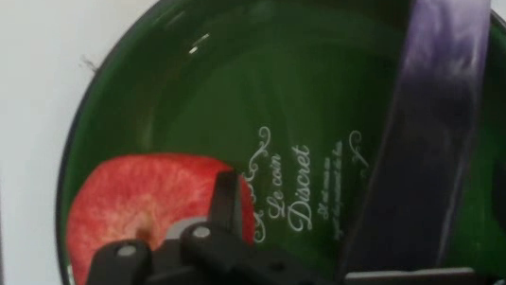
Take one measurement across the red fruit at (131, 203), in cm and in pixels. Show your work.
True size ≈ 6.3 cm
Endpoints: (66, 241), (211, 158)
Apparent size = √((211 − 66)² + (241 − 158)²) = 167 px
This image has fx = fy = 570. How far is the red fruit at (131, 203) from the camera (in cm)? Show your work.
Distance from the camera = focal length × true size ÷ apparent size = 570 × 6.3 ÷ 167 = 21.5 cm
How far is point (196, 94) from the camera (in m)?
0.28
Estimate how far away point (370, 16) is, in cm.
25.9
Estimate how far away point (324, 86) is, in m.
0.27
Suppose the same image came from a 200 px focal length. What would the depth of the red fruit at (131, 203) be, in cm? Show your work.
Distance from the camera = focal length × true size ÷ apparent size = 200 × 6.3 ÷ 167 = 7.5 cm
